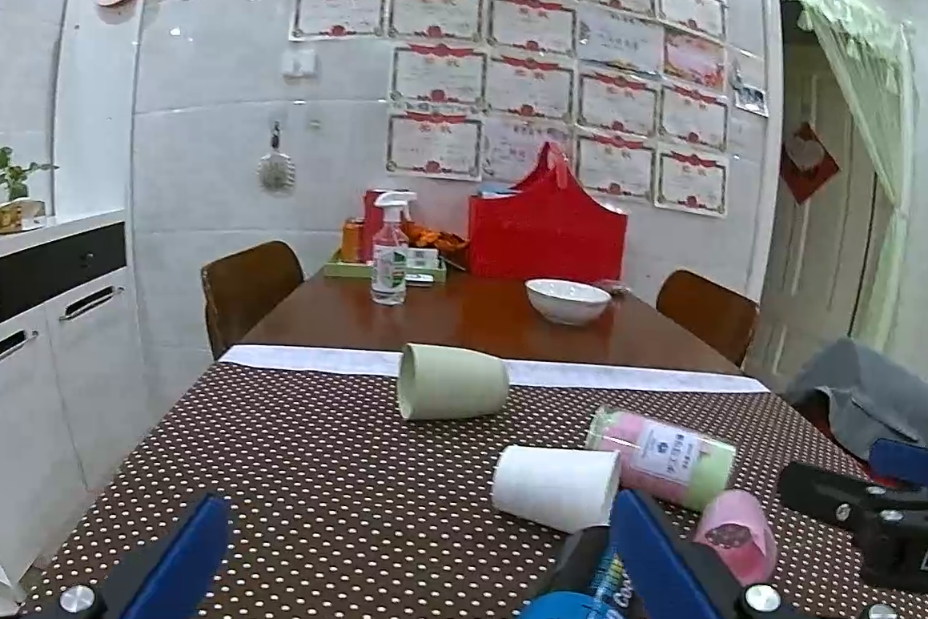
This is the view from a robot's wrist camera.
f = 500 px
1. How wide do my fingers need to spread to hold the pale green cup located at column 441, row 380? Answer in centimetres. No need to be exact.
7 cm
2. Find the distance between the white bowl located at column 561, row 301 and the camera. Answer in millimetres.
866 mm
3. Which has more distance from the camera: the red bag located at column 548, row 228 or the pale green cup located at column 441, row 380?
the red bag
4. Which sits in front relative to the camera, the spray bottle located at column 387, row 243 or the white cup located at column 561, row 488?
the white cup
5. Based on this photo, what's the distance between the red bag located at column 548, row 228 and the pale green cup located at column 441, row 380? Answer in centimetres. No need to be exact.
85 cm
